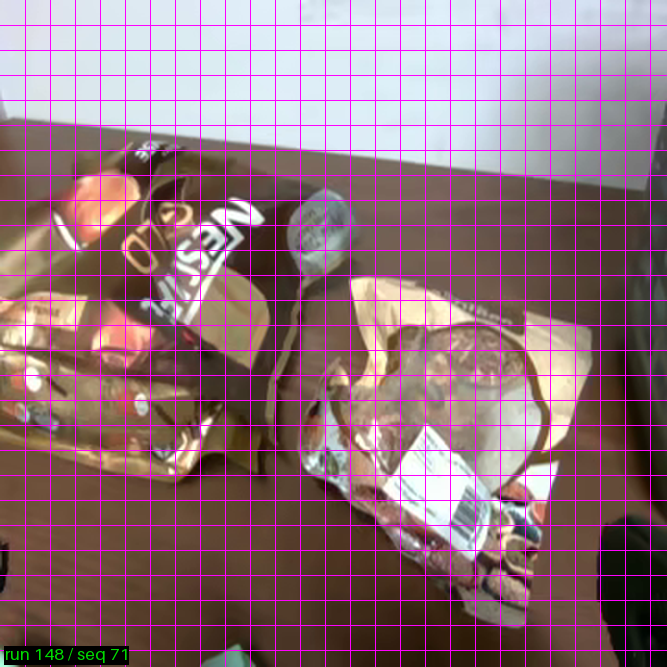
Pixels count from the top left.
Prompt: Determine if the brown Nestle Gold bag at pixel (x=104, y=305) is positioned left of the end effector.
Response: yes

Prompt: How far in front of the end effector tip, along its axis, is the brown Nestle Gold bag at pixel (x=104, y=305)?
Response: 18.5 cm

